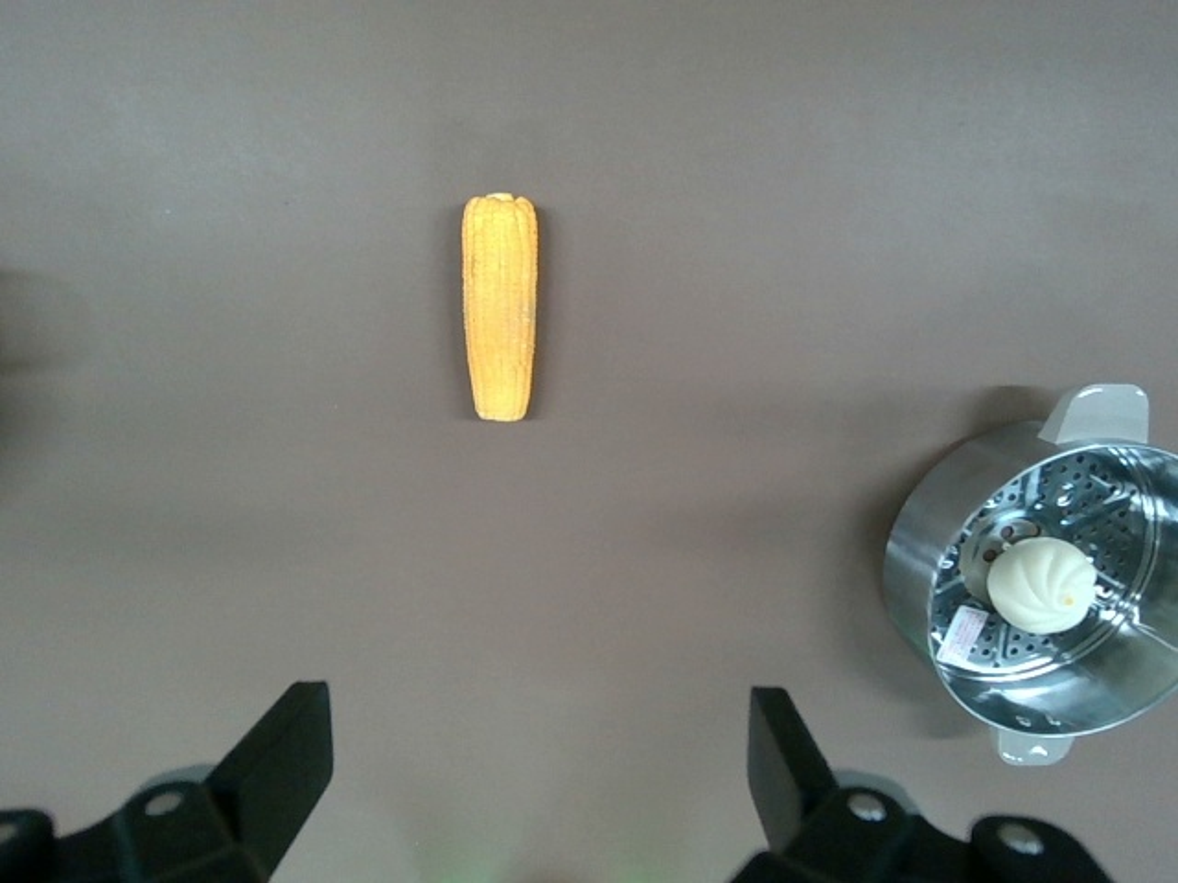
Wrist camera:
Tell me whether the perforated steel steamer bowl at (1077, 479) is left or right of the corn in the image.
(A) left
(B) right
B
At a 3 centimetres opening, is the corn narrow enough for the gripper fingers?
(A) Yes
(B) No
B
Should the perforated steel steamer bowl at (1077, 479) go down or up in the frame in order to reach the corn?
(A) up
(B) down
A
